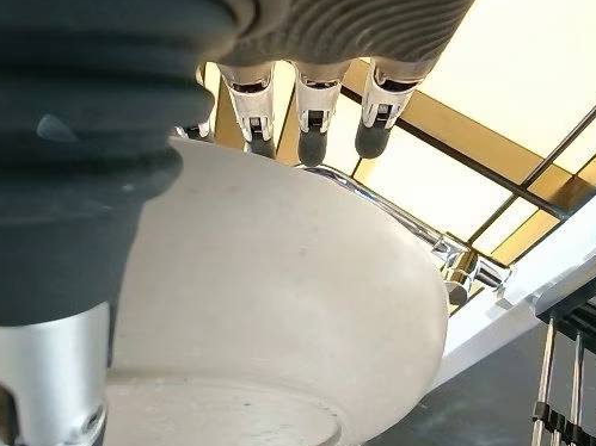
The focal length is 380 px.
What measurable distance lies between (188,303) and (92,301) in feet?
0.12

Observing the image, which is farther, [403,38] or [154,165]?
[403,38]

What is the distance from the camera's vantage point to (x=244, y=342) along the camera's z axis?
102 millimetres

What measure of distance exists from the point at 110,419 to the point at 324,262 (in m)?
0.09

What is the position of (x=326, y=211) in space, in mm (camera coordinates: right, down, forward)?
(8, -3, 105)

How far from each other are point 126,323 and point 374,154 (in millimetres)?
139

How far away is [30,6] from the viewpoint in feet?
0.13

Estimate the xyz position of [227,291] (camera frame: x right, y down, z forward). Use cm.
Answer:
(-1.9, 1.8, 9.8)

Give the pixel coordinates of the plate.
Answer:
(280, 316)

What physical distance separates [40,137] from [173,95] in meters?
0.02

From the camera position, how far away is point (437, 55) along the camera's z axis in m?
0.11

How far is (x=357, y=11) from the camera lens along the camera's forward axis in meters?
0.08

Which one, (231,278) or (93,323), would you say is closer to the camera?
(93,323)

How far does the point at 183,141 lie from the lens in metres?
0.08

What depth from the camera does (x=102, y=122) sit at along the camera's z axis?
0.168 ft

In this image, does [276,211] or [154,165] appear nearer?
[154,165]

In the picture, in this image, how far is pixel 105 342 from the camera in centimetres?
6.9

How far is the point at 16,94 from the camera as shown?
0.145 ft
